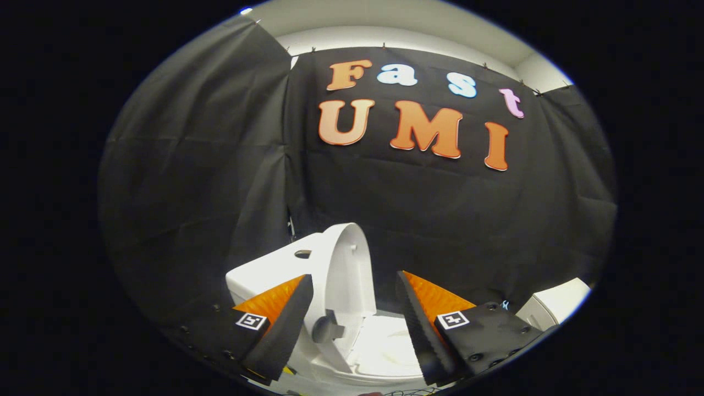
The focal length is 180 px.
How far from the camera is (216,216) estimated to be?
71.4 centimetres

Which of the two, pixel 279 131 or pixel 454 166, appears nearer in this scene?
pixel 454 166

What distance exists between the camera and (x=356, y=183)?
1.047 m

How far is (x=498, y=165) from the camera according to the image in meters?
0.817

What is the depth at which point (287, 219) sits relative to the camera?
1098 millimetres

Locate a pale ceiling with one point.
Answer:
(396, 22)

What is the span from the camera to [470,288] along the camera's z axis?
2.981 feet

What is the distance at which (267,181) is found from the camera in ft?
3.239

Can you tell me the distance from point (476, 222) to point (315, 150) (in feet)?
3.653

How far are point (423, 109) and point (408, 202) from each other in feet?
2.174

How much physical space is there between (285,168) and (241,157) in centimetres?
32.4

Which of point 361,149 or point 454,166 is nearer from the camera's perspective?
point 454,166

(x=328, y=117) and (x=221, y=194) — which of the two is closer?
(x=221, y=194)

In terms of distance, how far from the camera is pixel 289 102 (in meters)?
1.051

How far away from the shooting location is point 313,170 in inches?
43.95

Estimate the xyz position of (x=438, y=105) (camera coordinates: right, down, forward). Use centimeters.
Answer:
(50.1, -70.3, 86.8)

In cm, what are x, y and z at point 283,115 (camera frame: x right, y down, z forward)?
(-52.2, -72.6, 105.1)

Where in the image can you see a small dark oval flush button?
[302, 253]

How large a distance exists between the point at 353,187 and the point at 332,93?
0.802m
